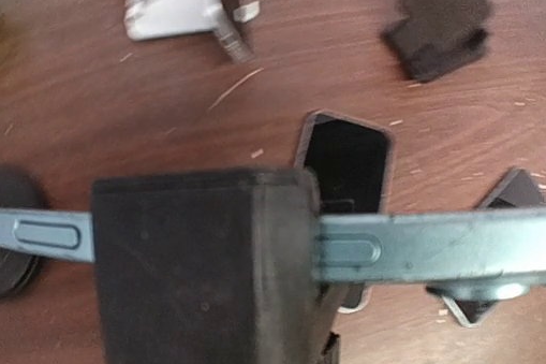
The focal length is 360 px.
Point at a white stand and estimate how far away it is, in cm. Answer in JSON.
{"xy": [163, 9], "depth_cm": 31.2}
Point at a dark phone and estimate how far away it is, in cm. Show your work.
Pixel: (347, 153)
Edges: (296, 158), (387, 172)
Apparent size = √((387 − 296)² + (172 − 158)²) = 92 px
Actual size ≈ 7.2 cm
Depth = focal length × actual size ÷ apparent size = 360 × 7.2 ÷ 92 = 28.2 cm
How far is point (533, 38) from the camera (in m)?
0.350
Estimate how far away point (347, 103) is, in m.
0.298
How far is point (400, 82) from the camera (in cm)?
30.9
